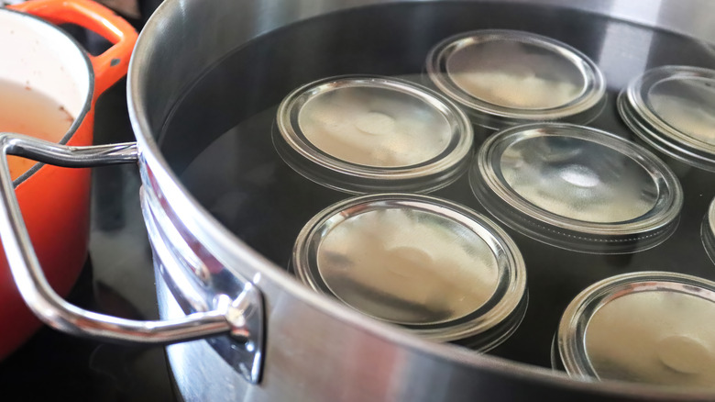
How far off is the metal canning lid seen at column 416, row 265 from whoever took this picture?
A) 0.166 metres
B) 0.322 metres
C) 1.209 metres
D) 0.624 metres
B
